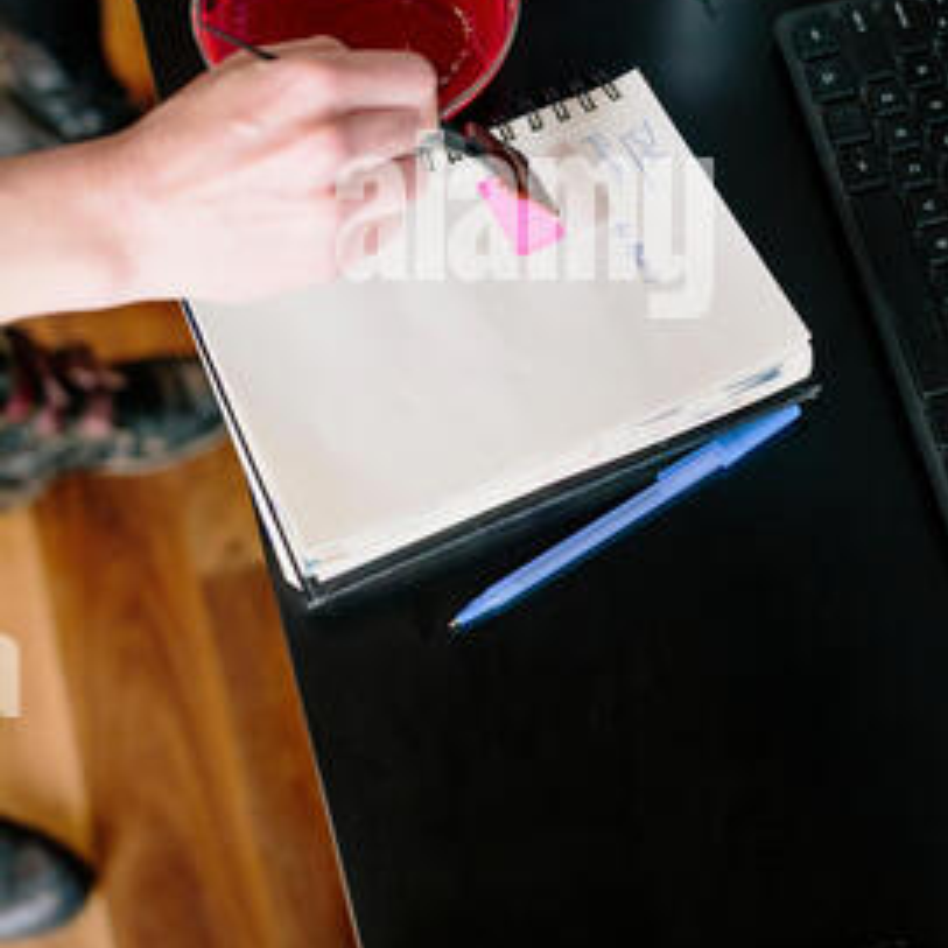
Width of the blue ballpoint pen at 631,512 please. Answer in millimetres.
It's about 10 mm across.
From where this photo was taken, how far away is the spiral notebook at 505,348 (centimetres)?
The depth is 90.0 cm.
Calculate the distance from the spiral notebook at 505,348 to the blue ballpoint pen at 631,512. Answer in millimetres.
Best guess: 76 mm.
